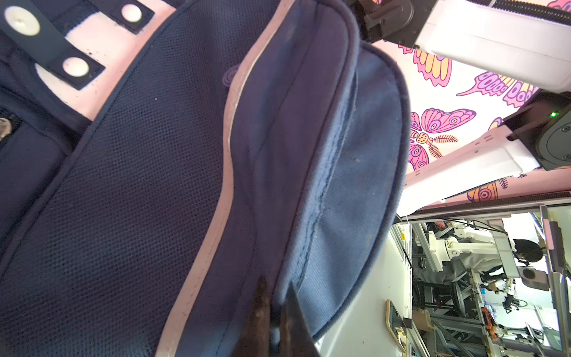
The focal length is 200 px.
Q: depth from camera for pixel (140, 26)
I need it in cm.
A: 14.3 cm
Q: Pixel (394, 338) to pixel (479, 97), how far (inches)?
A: 25.7 in
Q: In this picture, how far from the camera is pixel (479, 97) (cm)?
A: 50.8 cm
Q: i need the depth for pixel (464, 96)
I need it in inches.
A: 20.5 in
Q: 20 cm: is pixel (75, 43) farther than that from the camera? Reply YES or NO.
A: NO
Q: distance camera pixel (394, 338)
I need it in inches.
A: 22.9 in
